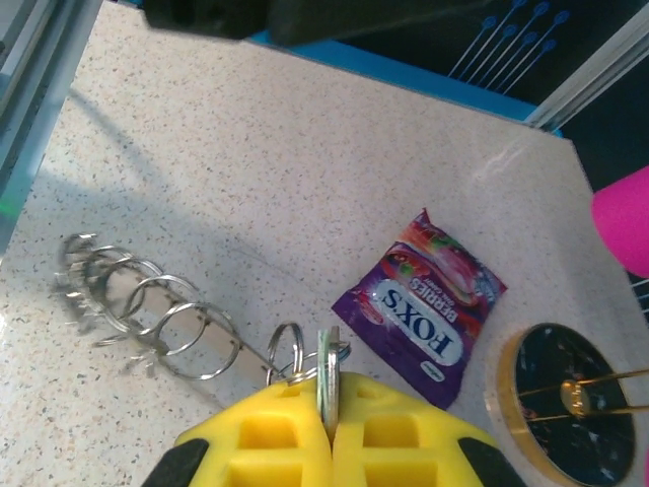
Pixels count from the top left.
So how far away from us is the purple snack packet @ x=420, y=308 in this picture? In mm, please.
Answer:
365 millimetres
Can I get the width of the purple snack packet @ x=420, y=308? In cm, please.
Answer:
11.7 centimetres
